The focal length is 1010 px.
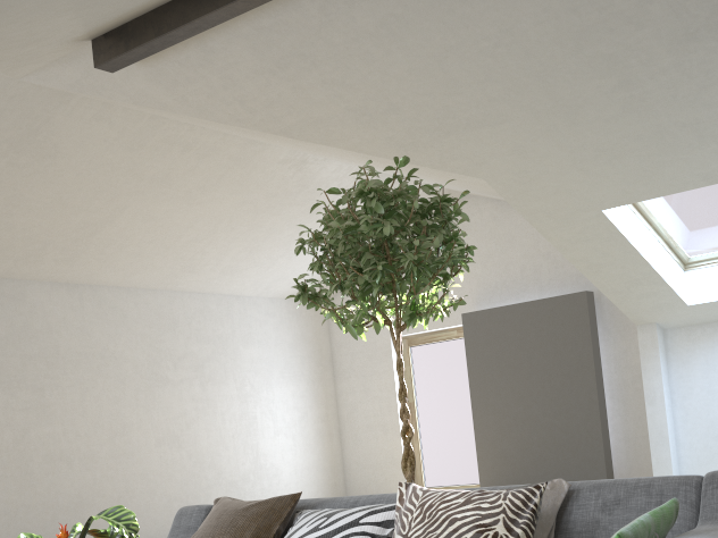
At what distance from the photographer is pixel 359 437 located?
13.0m

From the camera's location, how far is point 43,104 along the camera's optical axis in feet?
25.9

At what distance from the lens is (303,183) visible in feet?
34.3

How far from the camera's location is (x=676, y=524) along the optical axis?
2873mm

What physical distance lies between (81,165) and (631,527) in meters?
7.12

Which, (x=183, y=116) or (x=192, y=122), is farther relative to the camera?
(x=192, y=122)

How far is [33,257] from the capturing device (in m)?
9.68

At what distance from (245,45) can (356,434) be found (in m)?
7.20

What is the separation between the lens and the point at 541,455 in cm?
1101

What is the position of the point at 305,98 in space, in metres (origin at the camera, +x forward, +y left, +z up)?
(7.23, 0.37, 1.16)

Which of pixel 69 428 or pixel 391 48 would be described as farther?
pixel 69 428

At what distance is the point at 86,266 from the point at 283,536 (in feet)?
22.7

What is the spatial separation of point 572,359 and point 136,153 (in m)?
5.03

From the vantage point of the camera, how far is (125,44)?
670 centimetres

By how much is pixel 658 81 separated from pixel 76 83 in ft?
13.1

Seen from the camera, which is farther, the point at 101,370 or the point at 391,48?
the point at 101,370

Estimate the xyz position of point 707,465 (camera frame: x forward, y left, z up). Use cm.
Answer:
(934, -333, -187)

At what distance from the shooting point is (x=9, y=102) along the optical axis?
771 cm

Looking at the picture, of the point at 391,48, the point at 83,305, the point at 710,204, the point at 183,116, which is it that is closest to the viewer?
the point at 391,48

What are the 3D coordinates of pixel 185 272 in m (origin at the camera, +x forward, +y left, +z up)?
(11.17, 1.87, -0.06)

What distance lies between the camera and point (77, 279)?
10.4 metres

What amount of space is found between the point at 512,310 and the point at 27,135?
5580mm

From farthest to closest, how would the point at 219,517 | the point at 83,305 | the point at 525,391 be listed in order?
the point at 525,391 > the point at 83,305 > the point at 219,517
